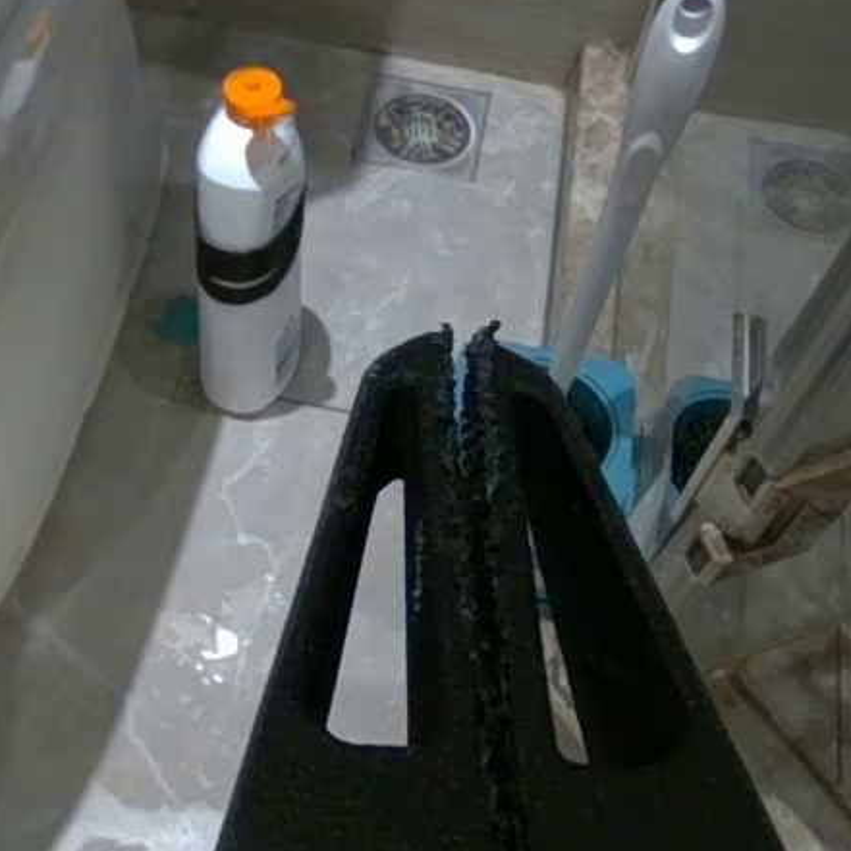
For my lab report, what is the width of the white bottle in centimetres? Just the number.
5.6
Report the depth value at the toilet brush. Answer in centimetres. Just the number.
44.7
Give me the depth of the white bottle. Answer in centimetres. Just the number.
65.2
How far apart are the white bottle and the toilet brush in real space, point to point in centimetres? Just the number.
25.9
